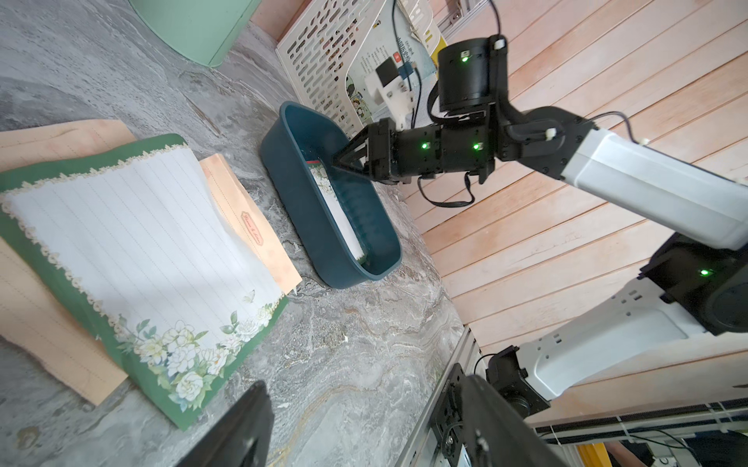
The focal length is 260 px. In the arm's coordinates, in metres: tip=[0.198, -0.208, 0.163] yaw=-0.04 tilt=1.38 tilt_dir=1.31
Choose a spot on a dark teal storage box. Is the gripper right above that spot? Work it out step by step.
Dark teal storage box: at (305, 137)
Going straight down, the gripper lands at: (182, 448)
Error right in the picture ≈ -0.012 m, after correcting for the viewing angle (in raw pixels, the point is right of the landing spot)
Error up in the picture ≈ 0.355 m
Picture right, in the arm's axes = (cos(yaw), sin(yaw)) = (cos(-0.04), sin(-0.04)) = (0.999, -0.040)
Picture up, in the arm's axes = (-sin(yaw), cos(yaw)) = (0.040, 0.999)
Move = error right · picture right + error up · picture up = -0.012 · (0.999, -0.040) + 0.355 · (0.040, 0.999) = (0.002, 0.355) m
New position = tip + move = (0.198, -0.208) + (0.002, 0.355) = (0.200, 0.147) m
Length of the move = √(0.002² + 0.355²) = 0.355 m
Lined up (within 0.02 m)? 0.355 ≥ 0.02, so no
